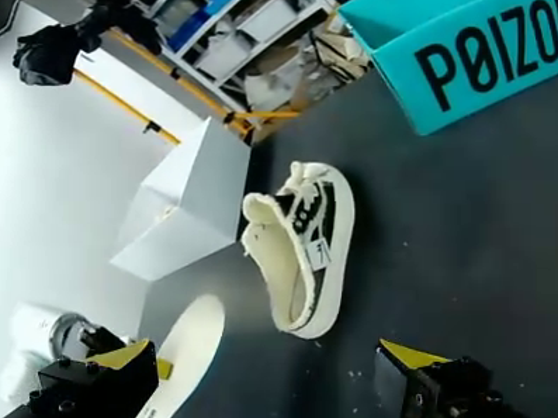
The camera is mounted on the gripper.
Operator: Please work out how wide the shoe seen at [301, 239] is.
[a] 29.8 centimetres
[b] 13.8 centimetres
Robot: [b] 13.8 centimetres
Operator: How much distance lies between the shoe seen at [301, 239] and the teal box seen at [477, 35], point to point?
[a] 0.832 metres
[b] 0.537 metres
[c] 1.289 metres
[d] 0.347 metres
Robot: [d] 0.347 metres
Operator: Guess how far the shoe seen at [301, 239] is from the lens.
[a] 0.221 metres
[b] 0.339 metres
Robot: [b] 0.339 metres
